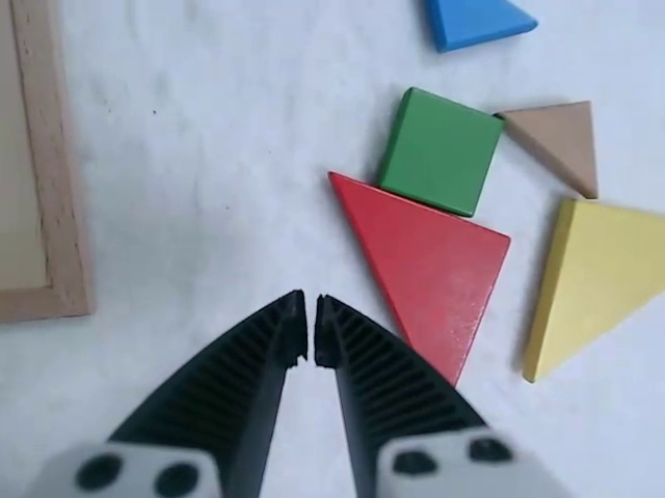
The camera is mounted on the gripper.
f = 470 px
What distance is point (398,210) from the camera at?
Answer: 6.3 in.
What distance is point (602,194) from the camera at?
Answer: 7.0 in.
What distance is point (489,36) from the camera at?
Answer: 6.5 in.
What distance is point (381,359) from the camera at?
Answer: 4.1 in.
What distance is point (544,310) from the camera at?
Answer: 6.9 in.
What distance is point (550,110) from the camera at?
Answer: 6.5 in.
